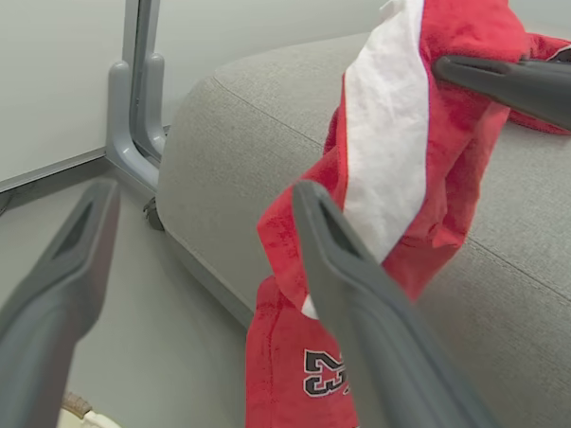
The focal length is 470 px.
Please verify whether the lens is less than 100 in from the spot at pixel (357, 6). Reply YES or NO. YES
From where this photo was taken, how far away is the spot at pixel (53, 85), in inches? approx. 24.9 in
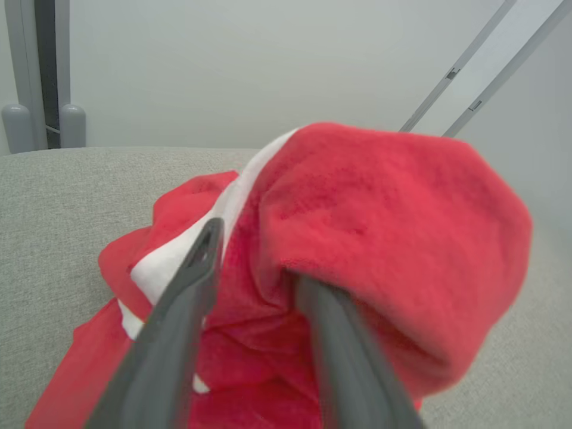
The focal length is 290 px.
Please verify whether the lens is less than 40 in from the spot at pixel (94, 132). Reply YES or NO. YES
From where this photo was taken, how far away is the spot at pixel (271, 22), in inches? approx. 21.2 in
